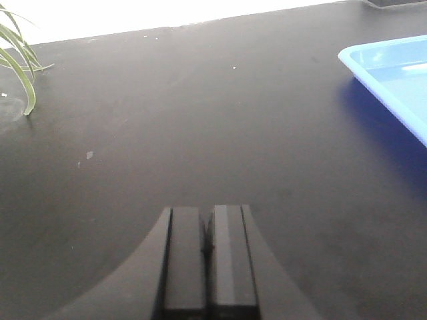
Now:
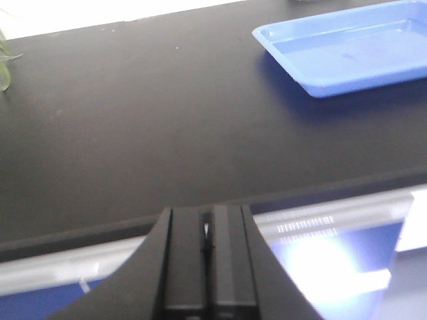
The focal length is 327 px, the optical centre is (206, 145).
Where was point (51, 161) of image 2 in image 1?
[75, 243]
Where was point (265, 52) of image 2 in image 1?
[353, 80]
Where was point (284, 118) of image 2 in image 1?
[414, 204]
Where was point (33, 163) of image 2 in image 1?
[51, 243]
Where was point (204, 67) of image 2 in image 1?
[274, 99]
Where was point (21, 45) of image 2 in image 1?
[53, 52]
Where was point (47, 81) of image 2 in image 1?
[78, 105]
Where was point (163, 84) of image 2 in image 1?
[222, 122]
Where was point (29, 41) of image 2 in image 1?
[62, 47]
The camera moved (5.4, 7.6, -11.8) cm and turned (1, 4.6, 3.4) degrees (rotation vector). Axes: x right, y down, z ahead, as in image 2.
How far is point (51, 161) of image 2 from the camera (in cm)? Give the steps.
In image 1: (75, 243)
Lens distortion: small
Without the rotation = (75, 243) rotated by (-1, -4.6, -3.4) degrees = (49, 262)
Disparity in y = 262 − 161 = 101 px
Pixels from centre = 262 − 145 = 117 px
Depth = (focal length × move down − pixels from centre × move ahead) / disparity = (327 × 7.6 − 117 × (-11.8)) / 101 = (2485.2 − (-1380.6)) / 101 = 3865.8 / 101 = 38.3 cm
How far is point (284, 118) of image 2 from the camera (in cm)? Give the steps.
In image 1: (414, 204)
Lens distortion: small
Without the rotation = (414, 204) rotated by (-1, -4.6, -3.4) degrees = (382, 196)
Disparity in x = 382 − 284 = 98 px
Pixels from centre = 382 − 206 = 176 px
Depth = (focal length × move right − pixels from centre × move ahead) / disparity = (327 × 5.4 − 176 × (-11.8)) / 98 = (1765.8 − (-2076.8)) / 98 = 3842.6 / 98 = 39.2 cm
